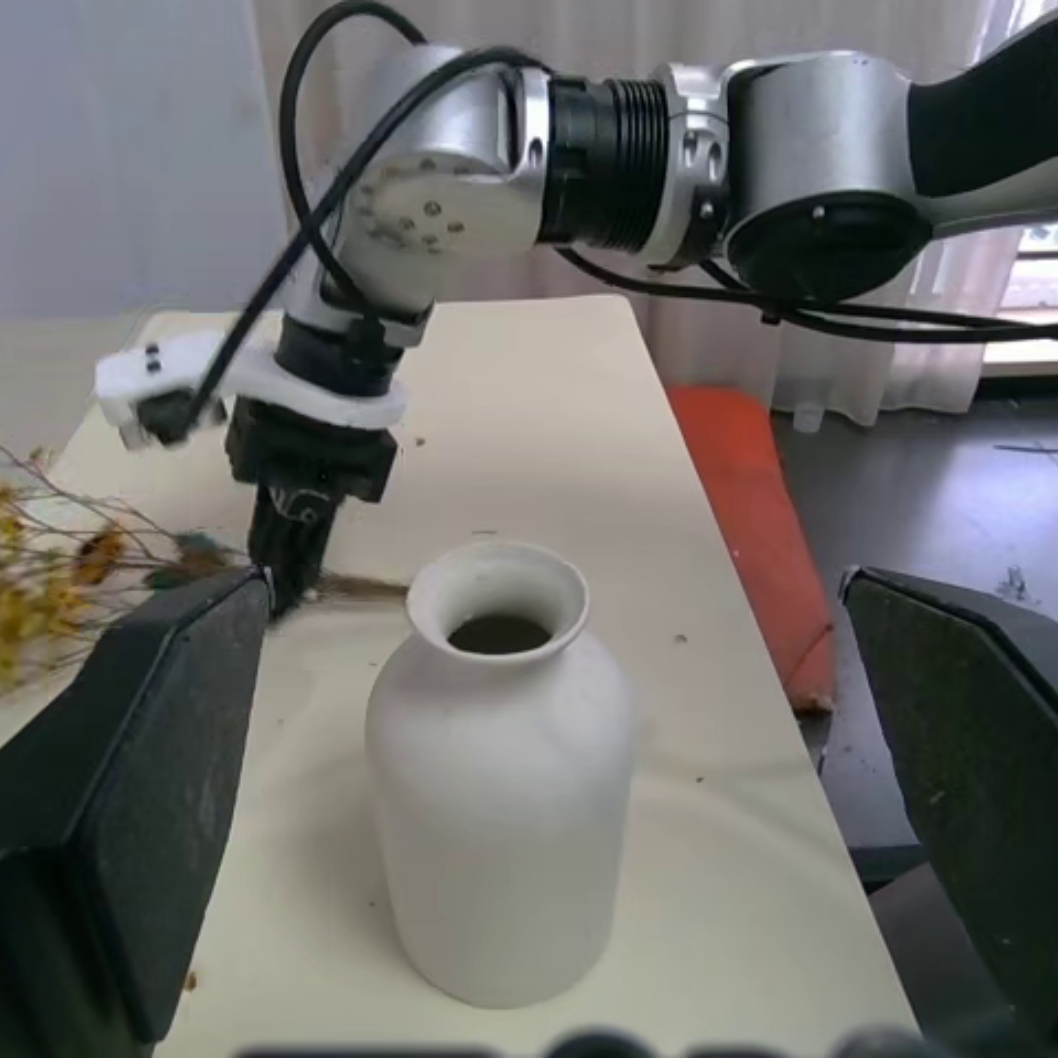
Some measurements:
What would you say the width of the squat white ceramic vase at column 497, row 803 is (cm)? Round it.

7

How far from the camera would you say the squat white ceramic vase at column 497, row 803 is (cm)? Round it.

22

